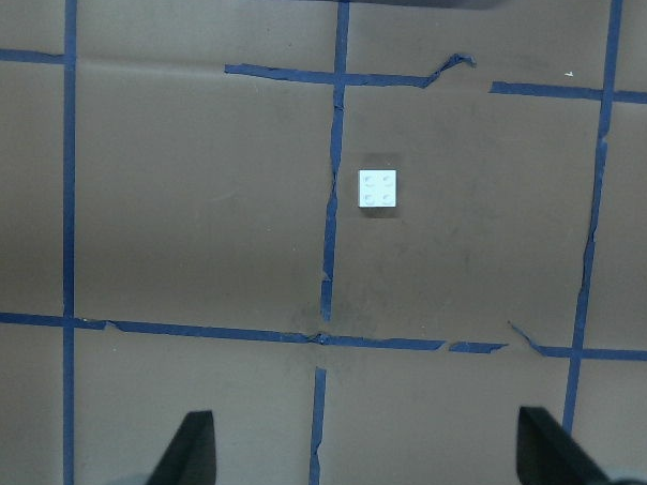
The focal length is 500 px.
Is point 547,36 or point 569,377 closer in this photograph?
point 547,36

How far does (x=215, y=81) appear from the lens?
442 mm

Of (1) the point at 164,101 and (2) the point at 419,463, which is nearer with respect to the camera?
(1) the point at 164,101

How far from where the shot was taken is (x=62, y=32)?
439mm

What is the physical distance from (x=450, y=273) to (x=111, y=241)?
0.315m

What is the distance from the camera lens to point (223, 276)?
46.2 centimetres

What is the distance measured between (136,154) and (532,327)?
0.400 metres

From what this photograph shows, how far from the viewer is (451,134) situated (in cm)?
44.4

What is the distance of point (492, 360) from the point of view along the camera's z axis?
468mm

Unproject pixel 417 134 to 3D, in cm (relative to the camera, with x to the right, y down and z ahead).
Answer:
(8.5, -9.8, 44.5)

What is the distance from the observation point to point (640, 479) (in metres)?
0.480

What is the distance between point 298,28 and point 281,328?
272 millimetres

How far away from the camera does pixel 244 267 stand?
1.513 feet

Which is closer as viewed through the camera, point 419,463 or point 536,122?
point 536,122

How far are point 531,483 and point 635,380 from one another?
0.417 meters

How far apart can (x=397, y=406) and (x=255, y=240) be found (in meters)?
0.209

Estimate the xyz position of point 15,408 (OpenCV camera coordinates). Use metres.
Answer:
(-0.297, 0.160, 0.481)

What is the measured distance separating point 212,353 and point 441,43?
13.90 inches

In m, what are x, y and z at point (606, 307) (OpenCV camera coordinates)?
(0.266, 0.061, 0.461)

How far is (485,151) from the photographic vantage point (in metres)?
0.446

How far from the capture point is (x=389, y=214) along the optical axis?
45.3cm
